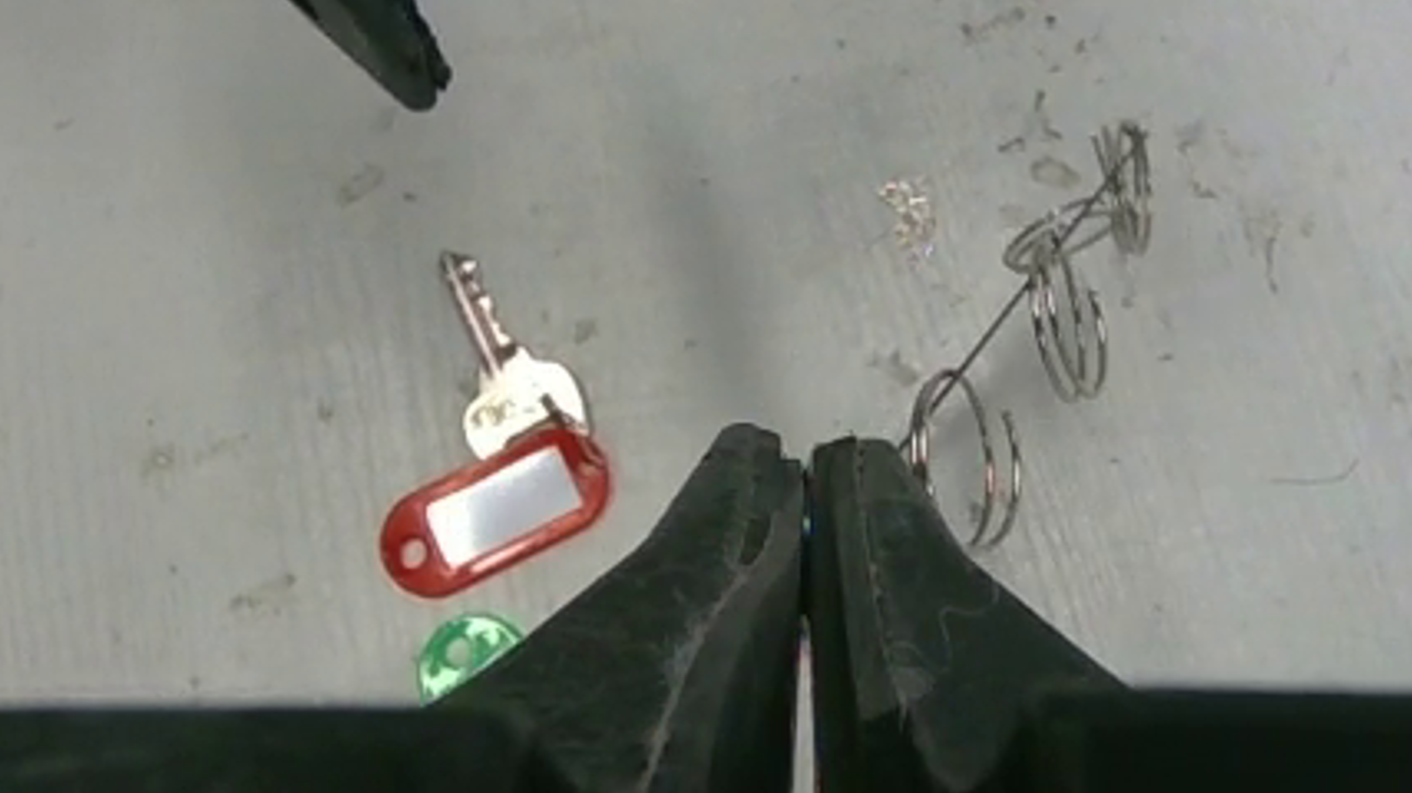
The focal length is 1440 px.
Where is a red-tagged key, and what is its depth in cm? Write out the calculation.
Pixel: (517, 497)
Edge pixels: (386, 570), (602, 455)
Span in pixels = sqrt((602 - 386)**2 + (570 - 455)**2) = 245 px
Real span ~ 4.9 cm
Depth = focal length * real span / span in pixels = 1440 * 4.9 / 245 = 28.8 cm
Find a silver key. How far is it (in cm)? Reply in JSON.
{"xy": [527, 388], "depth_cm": 30.3}
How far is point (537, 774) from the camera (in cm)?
4.1
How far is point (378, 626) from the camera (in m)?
0.289
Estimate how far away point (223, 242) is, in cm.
31.8
